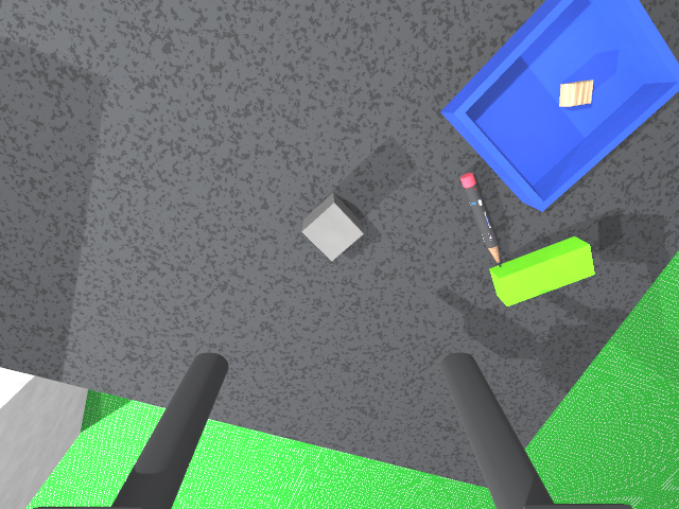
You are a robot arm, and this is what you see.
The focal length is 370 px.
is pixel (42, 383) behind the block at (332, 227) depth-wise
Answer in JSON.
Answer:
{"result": true}
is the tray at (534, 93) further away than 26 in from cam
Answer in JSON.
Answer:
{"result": false}
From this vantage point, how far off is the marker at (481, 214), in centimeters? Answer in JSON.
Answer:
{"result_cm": 42.5}
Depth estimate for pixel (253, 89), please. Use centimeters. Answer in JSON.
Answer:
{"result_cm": 37.9}
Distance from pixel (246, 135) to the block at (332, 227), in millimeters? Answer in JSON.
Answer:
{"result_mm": 134}
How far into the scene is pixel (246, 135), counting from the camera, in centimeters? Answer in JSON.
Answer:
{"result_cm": 39.5}
